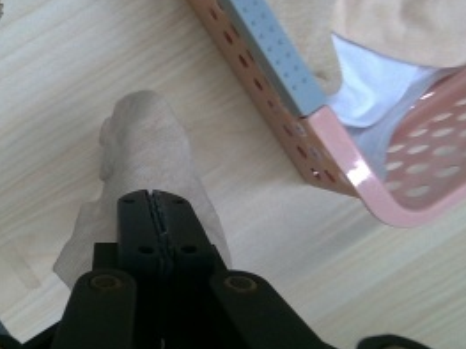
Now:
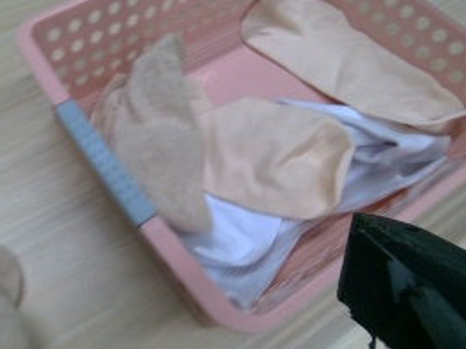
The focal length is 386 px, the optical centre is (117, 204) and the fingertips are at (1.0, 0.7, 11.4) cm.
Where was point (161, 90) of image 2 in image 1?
out of view
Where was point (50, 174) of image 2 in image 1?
[139, 11]
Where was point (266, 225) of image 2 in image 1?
[398, 75]
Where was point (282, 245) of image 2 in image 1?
[407, 98]
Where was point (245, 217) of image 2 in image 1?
[374, 64]
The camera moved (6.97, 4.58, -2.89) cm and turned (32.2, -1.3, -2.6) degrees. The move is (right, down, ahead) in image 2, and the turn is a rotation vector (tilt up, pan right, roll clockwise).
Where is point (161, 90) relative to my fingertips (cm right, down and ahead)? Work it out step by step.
In image 1: out of view, so can't triangulate
Depth by eye ≈ 25.8 cm
Right of the camera = (x − centre x) × depth / focal length = (161 − 117) × 25.8 / 386 = 2.9 cm
Down from the camera = (y − centre y) × depth / focal length = (90 − 204) × 25.8 / 386 = -7.6 cm
From the fingertips = (right, down, depth) − fingertips = (2.9, -7.6, 25.8) − (1.0, 0.7, 11.4) = (1.9, -8.3, 14.4) cm
Between the fingers? no
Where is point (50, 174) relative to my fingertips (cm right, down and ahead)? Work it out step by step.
In image 1: (139, 11)
Lens distortion: small
Without the rotation = (139, 11) rotated by (-32.2, 1.3, 2.6) degrees = (149, 243)
Shift in x = 149 − 50 = 99 px
Pixels from centre = 149 − 117 = 32 px
Depth = (focal length × move right − pixels from centre × move ahead) / shift = (386 × 6.97 − 32 × (-2.89)) / 99 = (2690.42 − (-92.48)) / 99 = 2782.9 / 99 = 28.1 cm
Right of the camera = (x − centre x) × depth / focal length = (50 − 117) × 28.1 / 386 = -4.9 cm
Down from the camera = (y − centre y) × depth / focal length = (174 − 204) × 28.1 / 386 = -2.2 cm
From the fingertips = (right, down, depth) − fingertips = (-4.9, -2.2, 28.1) − (1.0, 0.7, 11.4) = (-5.9, -2.9, 16.7) cm
Between the fingers? no
